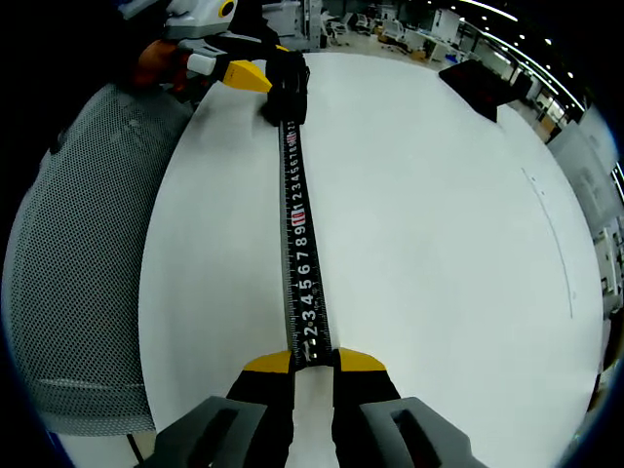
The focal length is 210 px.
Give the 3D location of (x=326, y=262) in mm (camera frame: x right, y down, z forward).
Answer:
(9, 10, 147)

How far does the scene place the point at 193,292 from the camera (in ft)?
0.450

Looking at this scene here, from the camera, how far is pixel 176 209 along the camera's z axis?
164mm

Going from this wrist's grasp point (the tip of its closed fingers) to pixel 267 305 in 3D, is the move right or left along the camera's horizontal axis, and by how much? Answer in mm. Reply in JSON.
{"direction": "left", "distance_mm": 35}

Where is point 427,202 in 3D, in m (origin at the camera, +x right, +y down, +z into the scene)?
(0.105, -0.043, 0.167)

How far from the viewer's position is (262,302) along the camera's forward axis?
13.6cm

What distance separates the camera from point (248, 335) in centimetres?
12.8

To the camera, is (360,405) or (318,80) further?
(318,80)

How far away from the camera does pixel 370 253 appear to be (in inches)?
5.90

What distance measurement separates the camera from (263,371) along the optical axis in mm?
78

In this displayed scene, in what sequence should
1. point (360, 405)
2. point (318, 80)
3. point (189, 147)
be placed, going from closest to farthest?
1. point (360, 405)
2. point (189, 147)
3. point (318, 80)

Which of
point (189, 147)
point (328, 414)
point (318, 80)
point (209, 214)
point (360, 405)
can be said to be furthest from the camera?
point (318, 80)

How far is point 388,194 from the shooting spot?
16.9 centimetres

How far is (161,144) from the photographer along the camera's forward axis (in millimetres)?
202

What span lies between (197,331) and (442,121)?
1.275 feet

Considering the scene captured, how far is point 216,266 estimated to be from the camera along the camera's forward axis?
0.476 feet

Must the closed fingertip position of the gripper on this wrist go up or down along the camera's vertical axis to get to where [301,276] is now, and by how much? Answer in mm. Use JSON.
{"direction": "up", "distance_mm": 45}

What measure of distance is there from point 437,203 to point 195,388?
0.260 metres

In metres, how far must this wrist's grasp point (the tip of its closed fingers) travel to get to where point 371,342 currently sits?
0.036

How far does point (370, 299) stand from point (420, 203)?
100 millimetres

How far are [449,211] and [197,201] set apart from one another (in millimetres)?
238

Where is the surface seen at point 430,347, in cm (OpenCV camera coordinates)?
(8.7, 7.4, 12.4)

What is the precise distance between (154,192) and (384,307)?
0.276m

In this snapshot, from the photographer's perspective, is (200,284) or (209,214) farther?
(209,214)

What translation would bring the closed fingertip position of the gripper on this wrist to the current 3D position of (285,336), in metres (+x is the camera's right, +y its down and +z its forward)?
(-0.023, -0.003, 0.003)

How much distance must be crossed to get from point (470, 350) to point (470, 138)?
290mm
